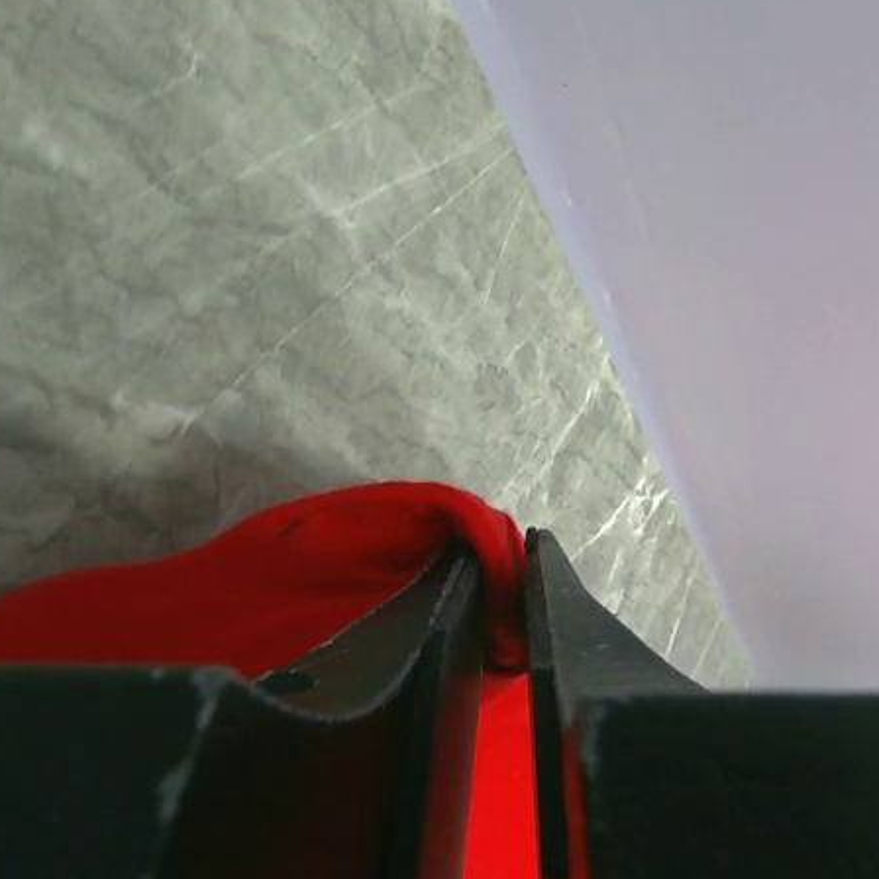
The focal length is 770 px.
I need to know whether the red cloth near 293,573 is less than 70 mm from the hand's fingertips. (yes/no)
Answer: Yes
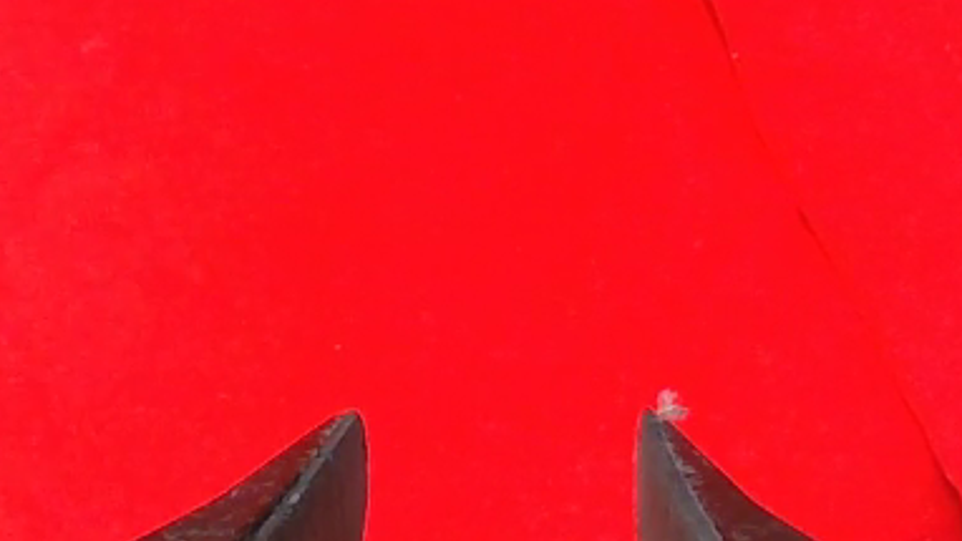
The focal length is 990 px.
I need to know whether the red cloth near 200,86 is less than 400 mm from the hand's fingertips. (yes/no)
Answer: Yes
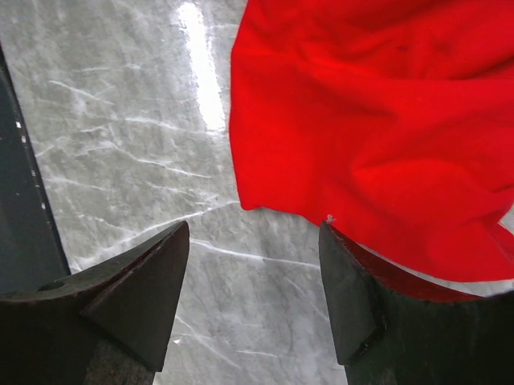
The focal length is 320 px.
I need to know whether the cloth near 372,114 is less than 50 mm from the hand's fingertips. (yes/no)
Answer: No
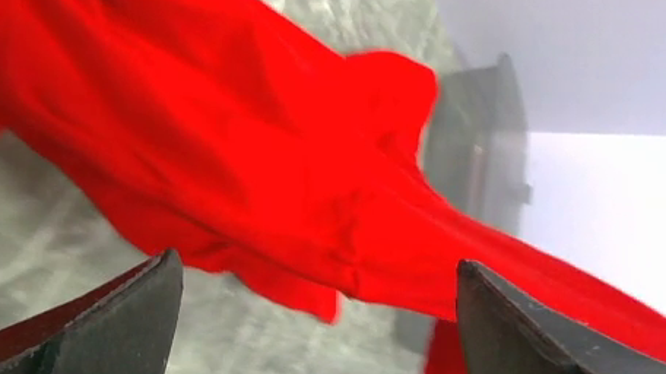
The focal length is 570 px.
I need to know whether the cloth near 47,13 is less than 70 mm from the hand's fingertips. (yes/no)
Answer: No
